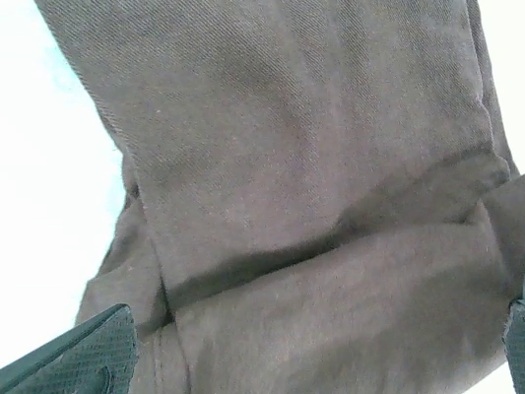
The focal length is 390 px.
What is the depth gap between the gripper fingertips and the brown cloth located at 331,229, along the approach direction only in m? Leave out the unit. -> 0.113
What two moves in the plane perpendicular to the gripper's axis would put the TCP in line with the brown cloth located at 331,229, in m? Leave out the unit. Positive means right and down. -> 0.007, 0.044
